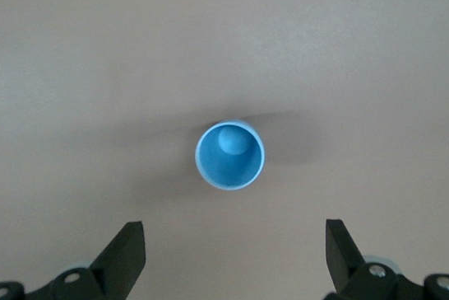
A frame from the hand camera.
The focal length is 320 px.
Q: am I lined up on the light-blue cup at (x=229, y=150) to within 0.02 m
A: no
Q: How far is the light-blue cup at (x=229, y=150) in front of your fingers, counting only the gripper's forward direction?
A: 29.9 cm
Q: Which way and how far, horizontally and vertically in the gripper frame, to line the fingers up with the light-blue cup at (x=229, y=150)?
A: 2.5 cm left / 3.2 cm down
